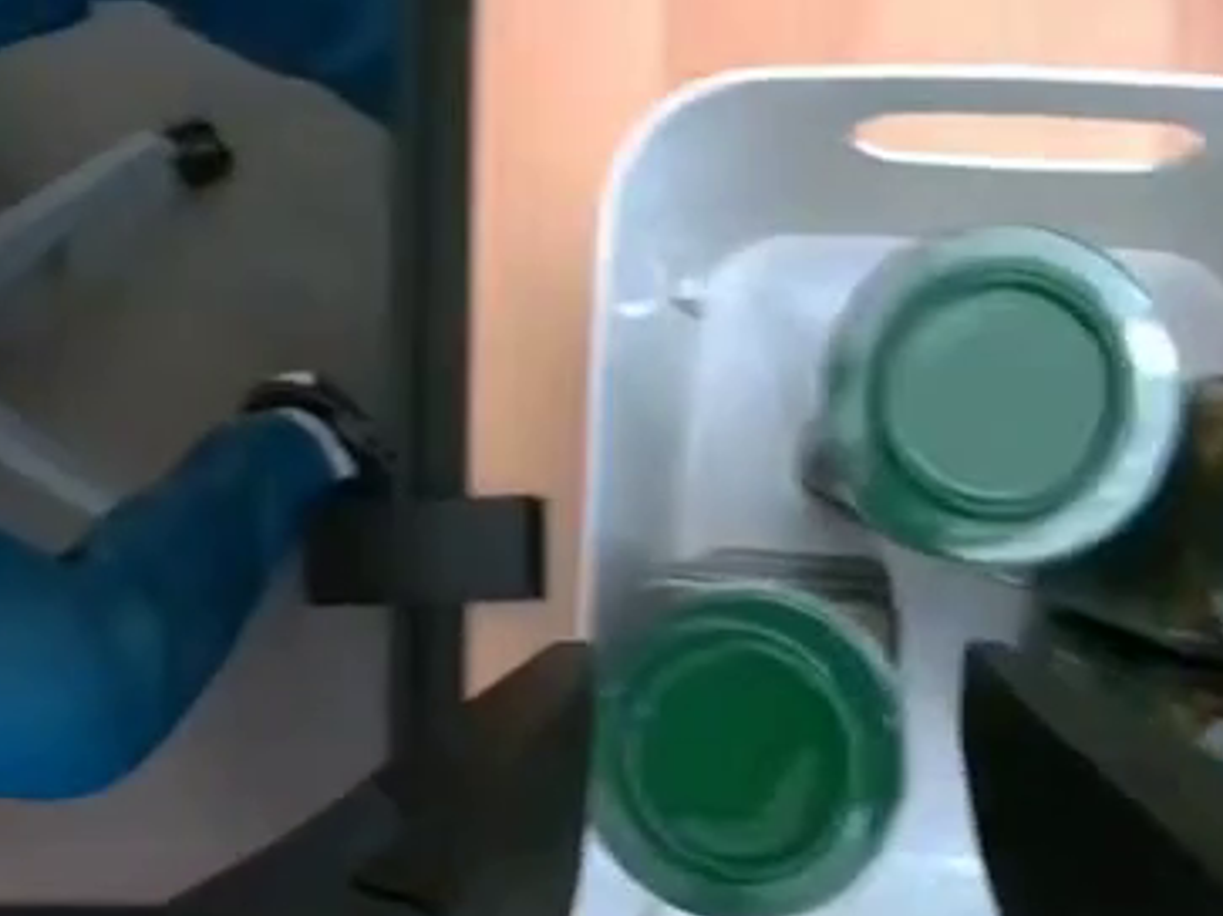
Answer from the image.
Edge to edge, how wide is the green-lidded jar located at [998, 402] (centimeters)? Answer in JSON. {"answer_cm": 4.5}
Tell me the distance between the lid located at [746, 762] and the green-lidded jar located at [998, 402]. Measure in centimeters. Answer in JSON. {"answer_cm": 5.6}
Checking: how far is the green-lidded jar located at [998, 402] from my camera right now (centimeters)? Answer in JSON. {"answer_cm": 13.6}
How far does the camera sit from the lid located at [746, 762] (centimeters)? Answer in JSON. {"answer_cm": 14.1}
